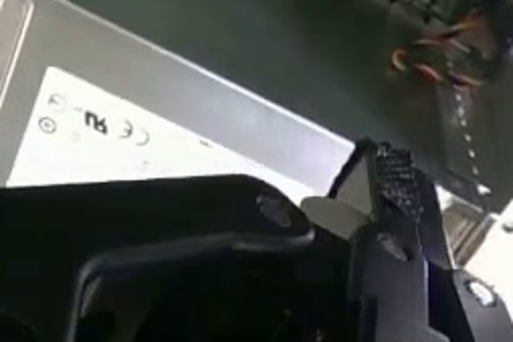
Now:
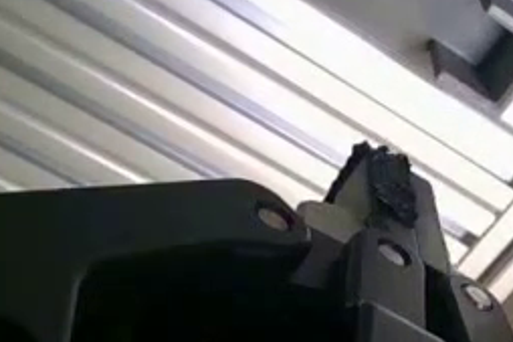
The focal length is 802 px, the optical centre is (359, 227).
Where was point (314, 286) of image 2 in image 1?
on the gripper
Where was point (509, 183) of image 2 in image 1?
out of view
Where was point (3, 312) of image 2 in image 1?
on the gripper
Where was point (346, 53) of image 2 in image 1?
out of view
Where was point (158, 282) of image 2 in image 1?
on the gripper
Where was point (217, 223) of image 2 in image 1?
on the gripper
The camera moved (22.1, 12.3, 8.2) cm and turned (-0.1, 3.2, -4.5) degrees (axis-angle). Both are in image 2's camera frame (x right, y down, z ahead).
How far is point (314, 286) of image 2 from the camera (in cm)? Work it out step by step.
Match in image 1: it moves with the camera, so can't triangulate
Depth by eye: about 10.9 cm
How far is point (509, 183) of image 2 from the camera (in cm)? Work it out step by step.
Match in image 1: out of view, so can't triangulate
Depth by eye: about 40.3 cm
